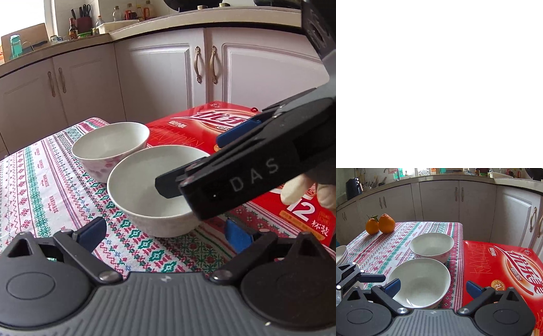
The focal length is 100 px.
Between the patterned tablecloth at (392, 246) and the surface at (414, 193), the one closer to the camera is the patterned tablecloth at (392, 246).
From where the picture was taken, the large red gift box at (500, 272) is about 9.6 inches away.
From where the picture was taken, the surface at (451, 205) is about 37.7 inches away.
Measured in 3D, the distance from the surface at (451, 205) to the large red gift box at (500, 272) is 34.6 inches.
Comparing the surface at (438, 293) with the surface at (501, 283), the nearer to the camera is the surface at (438, 293).
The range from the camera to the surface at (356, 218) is 42.6 inches.
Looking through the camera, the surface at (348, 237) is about 50.7 inches away.
